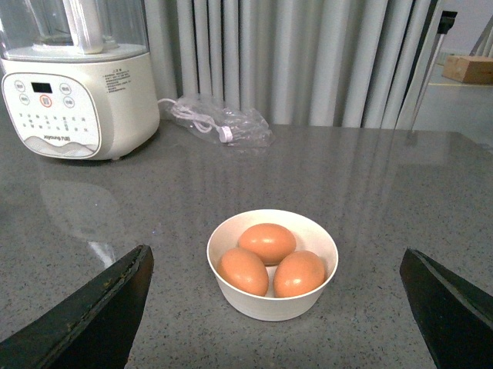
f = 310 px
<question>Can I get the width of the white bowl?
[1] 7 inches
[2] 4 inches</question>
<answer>[2]</answer>
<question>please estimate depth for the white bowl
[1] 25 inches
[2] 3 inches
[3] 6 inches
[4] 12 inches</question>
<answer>[4]</answer>
